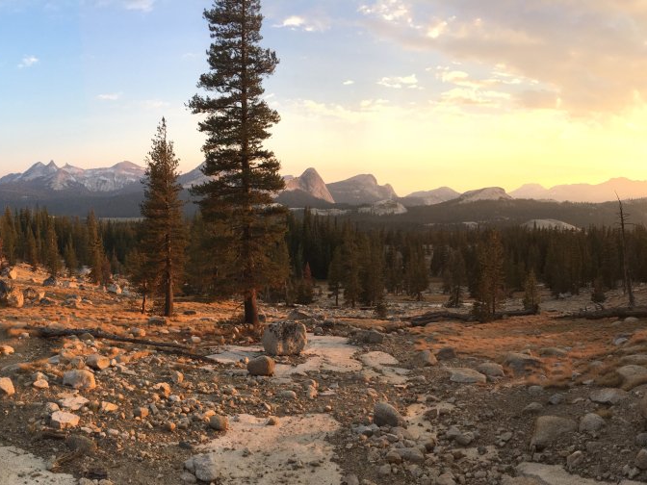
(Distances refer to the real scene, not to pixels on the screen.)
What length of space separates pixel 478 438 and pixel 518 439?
40.0 inches

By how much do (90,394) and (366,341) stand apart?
1523 centimetres

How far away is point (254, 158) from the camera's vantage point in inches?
982

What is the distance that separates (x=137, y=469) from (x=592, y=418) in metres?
11.1

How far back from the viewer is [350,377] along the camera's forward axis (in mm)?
18126

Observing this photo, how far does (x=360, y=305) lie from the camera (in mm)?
69137

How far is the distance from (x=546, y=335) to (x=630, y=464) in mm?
22665

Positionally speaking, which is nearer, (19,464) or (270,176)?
(19,464)

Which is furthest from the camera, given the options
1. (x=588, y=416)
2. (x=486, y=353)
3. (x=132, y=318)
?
(x=132, y=318)

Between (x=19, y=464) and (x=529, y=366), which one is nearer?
(x=19, y=464)

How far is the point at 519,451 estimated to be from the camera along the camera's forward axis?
1083 cm

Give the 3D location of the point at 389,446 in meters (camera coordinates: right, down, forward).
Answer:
(1.72, 5.32, 11.49)

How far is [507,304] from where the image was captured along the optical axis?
72720 mm

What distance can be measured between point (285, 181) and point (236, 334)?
8.94 meters

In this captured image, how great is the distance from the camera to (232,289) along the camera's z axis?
79.6ft

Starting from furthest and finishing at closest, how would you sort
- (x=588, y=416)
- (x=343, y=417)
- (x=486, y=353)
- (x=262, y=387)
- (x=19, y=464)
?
1. (x=486, y=353)
2. (x=262, y=387)
3. (x=343, y=417)
4. (x=588, y=416)
5. (x=19, y=464)

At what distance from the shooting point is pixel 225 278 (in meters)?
24.8

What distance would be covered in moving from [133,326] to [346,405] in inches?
569

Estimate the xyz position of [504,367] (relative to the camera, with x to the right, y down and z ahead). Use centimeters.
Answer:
(805, 556, 1943)

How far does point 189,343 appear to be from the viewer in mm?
22042

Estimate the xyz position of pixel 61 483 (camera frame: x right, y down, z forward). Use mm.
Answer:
(-5184, 4771, 8961)

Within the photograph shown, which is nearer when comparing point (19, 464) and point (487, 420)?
point (19, 464)

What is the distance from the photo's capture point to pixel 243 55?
80.2ft
